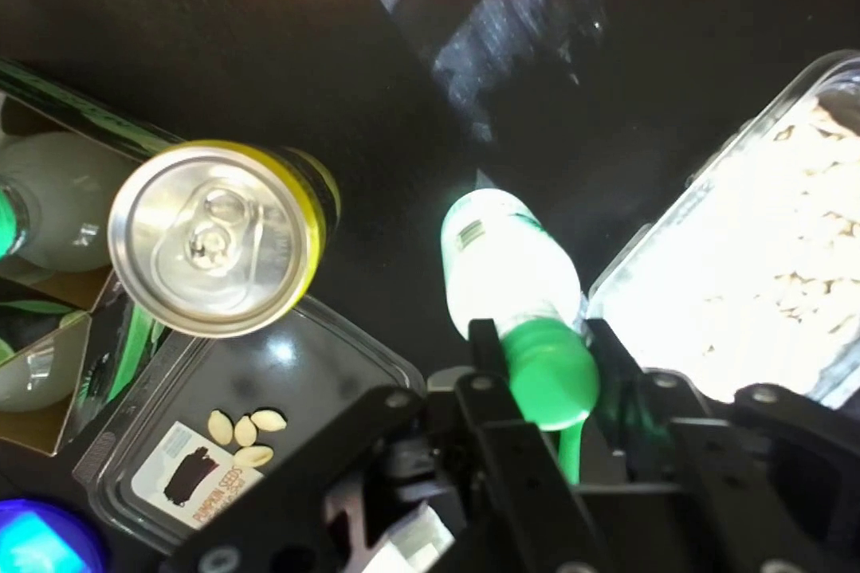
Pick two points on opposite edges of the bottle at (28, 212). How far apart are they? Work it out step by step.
Physical size ~ 4.2 cm
Opposite edges: (25, 137), (31, 263)
Apparent size = sqrt((31 - 25)**2 + (263 - 137)**2) = 126 px
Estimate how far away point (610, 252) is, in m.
0.332
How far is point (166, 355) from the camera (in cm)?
31.8
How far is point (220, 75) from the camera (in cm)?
28.9
